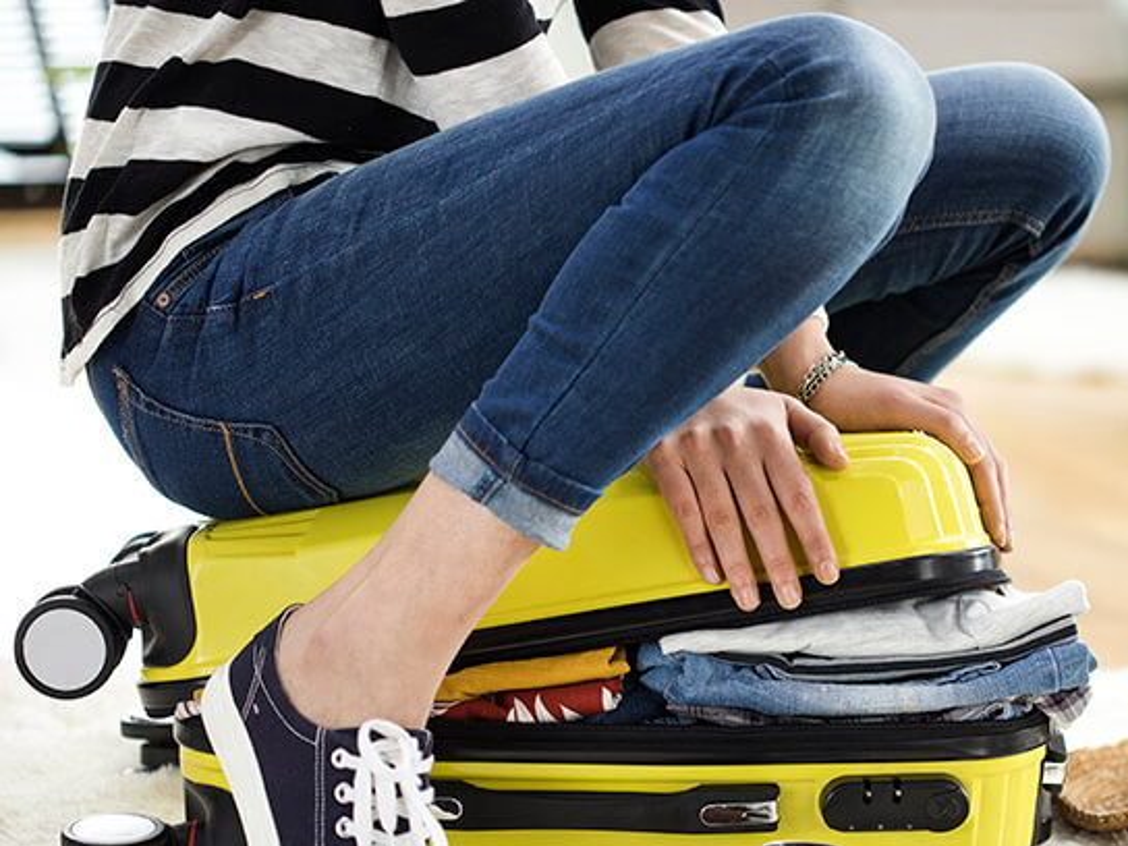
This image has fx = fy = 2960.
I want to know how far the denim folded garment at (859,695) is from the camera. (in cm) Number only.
157.9
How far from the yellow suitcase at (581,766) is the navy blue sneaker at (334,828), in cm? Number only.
15.4
